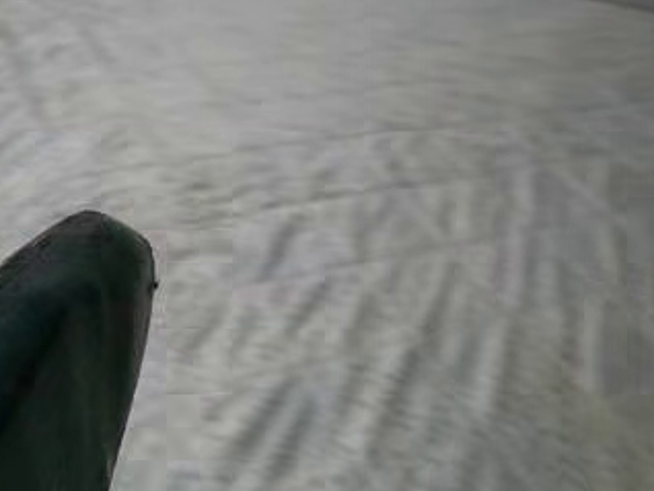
Checking: how far is pixel (383, 202) from my camera right now in centimeters? Round it. Approx. 76 centimeters.
distance from pixel (391, 163) to pixel (120, 251) in centimeters? Round it. Approx. 74 centimeters.
How far from the camera would you say pixel (120, 251) is in centimeters? Round it. Approx. 9 centimeters.
Check if pixel (134, 185) is closer to camera than pixel (632, 383). Reply YES or NO. NO.
What is the true 3D distance from pixel (134, 185) to pixel (560, 210) in centimeters? Round it. Approx. 39 centimeters.
How far off is pixel (383, 202) from pixel (85, 185) in centimeters? Round it. Approx. 26 centimeters.
what depth is pixel (560, 210) at
I need it in centimeters. Round it. Approx. 78 centimeters.
